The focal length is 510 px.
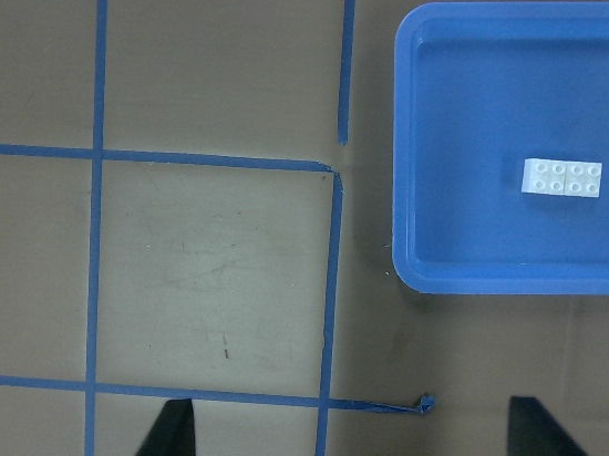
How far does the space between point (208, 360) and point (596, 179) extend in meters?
0.42

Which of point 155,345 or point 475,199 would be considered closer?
point 475,199

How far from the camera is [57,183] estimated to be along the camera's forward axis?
0.52 meters

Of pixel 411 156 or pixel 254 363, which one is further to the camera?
pixel 254 363

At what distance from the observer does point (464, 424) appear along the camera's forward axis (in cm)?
52.3

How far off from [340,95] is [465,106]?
0.12 meters

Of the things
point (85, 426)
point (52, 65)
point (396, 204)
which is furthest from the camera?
point (85, 426)

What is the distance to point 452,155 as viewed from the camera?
0.49 meters

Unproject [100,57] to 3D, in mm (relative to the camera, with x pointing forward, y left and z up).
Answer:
(504, 201, 169)

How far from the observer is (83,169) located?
0.52 metres

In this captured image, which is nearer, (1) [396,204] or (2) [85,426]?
(1) [396,204]

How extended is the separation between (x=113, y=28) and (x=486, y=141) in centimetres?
38.0

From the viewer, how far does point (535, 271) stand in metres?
0.49

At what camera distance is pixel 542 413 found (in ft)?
0.44

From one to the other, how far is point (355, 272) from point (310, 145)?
0.442 ft

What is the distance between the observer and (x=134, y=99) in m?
0.51

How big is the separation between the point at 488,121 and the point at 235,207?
10.31 inches

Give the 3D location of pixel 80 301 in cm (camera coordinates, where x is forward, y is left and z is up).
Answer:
(53.2, 23.0, -7.5)

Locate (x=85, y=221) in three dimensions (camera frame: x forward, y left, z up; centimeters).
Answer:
(52.3, 22.1, 0.6)

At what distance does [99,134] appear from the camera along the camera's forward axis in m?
0.51

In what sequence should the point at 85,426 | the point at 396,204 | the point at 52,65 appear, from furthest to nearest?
the point at 85,426 > the point at 52,65 > the point at 396,204

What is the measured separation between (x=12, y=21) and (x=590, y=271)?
617 millimetres

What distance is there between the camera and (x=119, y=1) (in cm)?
49.8
